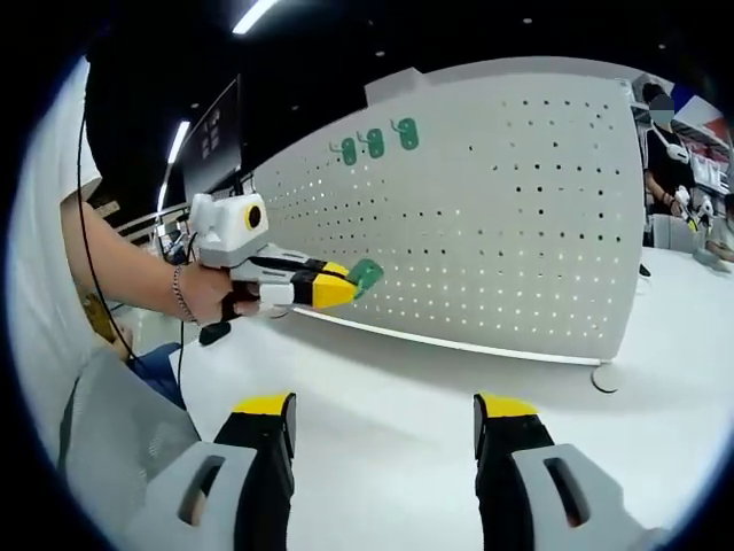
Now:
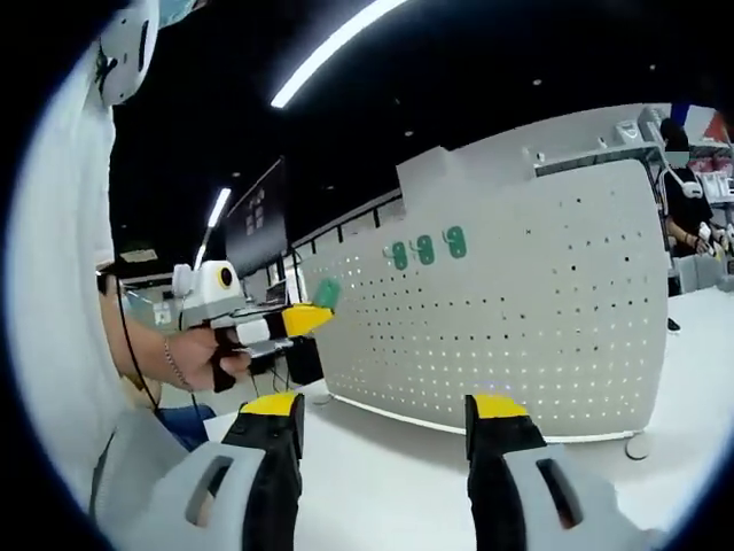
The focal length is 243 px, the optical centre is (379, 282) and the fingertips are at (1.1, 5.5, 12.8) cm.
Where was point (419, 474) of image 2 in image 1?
[375, 385]
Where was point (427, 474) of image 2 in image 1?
[384, 385]
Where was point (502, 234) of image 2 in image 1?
[463, 141]
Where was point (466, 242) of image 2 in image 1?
[418, 134]
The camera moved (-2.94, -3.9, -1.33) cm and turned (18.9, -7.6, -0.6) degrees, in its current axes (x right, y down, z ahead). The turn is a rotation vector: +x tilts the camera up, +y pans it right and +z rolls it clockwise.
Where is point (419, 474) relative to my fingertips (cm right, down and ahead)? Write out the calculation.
Match in image 1: (375, 385)
Lens distortion: too large to triangulate
Depth by eye ≈ 26.6 cm
Right of the camera ≈ 5.6 cm
Down from the camera ≈ 27.7 cm
From the fingertips = (right, down, depth) - fingertips = (5.6, 27.7, 26.6) - (1.1, 5.5, 12.8) = (4.5, 22.2, 13.8) cm
Would closing now pinch that exact spot? no
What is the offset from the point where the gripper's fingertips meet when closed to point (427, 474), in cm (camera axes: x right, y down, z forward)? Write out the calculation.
Match in image 1: (384, 385)
Lens distortion: too large to triangulate
Depth by eye ≈ 26.3 cm
Right of the camera ≈ 6.8 cm
Down from the camera ≈ 27.5 cm
From the fingertips = (right, down, depth) - fingertips = (6.8, 27.5, 26.3) - (1.1, 5.5, 12.8) = (5.7, 22.0, 13.5) cm
Would closing now pinch that exact spot? no
